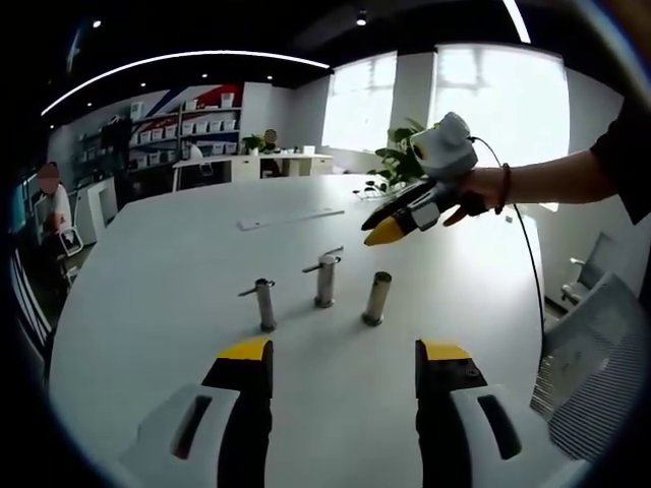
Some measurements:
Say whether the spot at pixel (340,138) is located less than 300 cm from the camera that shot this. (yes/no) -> No.
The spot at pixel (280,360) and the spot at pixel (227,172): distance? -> 3.036 m.
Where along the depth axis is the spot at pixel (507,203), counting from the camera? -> 0.209 m.
